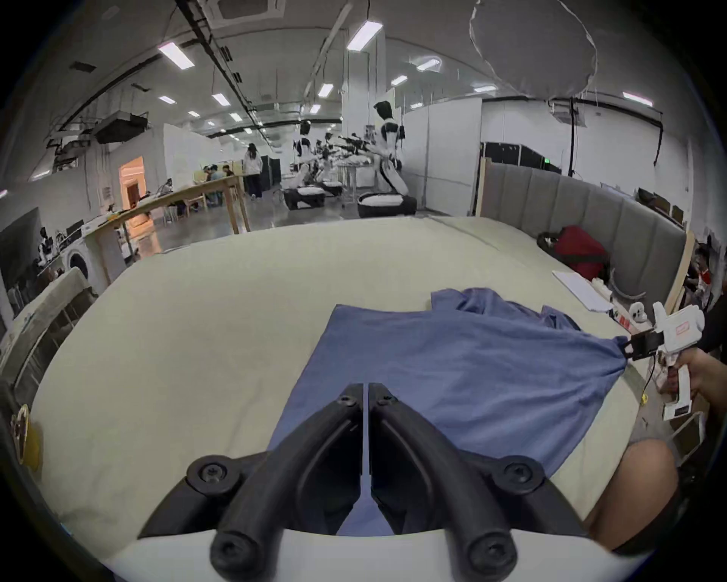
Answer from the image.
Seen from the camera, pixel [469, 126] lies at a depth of 201 cm.
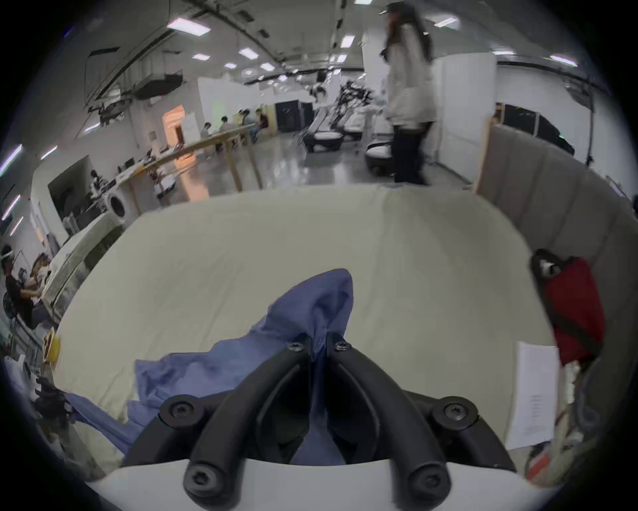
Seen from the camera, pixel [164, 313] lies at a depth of 34 cm.
